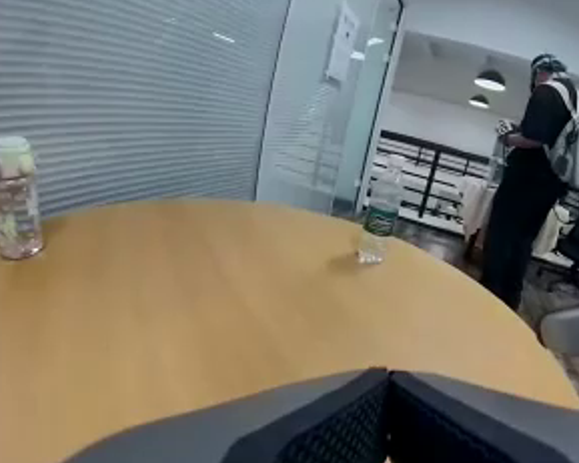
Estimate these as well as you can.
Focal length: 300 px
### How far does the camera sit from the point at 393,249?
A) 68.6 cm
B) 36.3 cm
A

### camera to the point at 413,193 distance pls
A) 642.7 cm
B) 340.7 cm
B

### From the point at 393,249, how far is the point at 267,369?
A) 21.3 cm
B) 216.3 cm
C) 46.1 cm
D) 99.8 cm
C

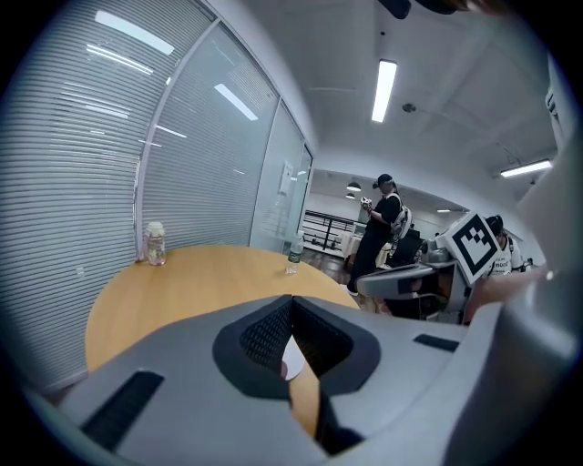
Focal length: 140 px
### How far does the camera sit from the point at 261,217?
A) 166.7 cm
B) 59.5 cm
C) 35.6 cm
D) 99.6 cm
A

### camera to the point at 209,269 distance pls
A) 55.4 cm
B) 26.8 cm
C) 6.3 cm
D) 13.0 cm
A

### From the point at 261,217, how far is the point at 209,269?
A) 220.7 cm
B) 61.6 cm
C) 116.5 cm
C

